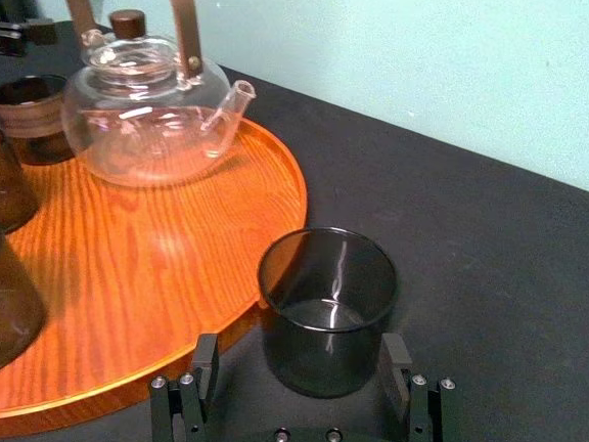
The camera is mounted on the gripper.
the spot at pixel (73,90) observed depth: 32 centimeters
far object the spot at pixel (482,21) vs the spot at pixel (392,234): The spot at pixel (482,21)
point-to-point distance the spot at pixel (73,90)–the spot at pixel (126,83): 5 centimeters
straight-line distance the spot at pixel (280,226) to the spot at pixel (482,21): 25 centimeters
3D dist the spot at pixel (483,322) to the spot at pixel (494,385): 4 centimeters
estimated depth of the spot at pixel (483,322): 24 centimeters
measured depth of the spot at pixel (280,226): 30 centimeters
